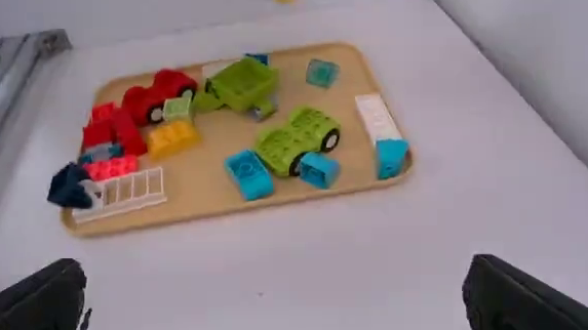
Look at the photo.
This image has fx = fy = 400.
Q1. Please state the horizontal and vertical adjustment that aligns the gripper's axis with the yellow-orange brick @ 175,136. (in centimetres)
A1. Move 11.7 cm to the left and 13.8 cm down.

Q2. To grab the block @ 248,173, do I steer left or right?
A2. Left.

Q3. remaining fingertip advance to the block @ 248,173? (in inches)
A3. Approximately 11.3 in.

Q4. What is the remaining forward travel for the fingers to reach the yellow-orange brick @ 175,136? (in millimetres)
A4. 350 mm forward.

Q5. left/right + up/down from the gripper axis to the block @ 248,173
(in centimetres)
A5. Aligning the claw with the block @ 248,173 in the gripper's own frame takes 2.8 cm to the left and 14.8 cm down.

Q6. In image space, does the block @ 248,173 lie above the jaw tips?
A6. Yes.

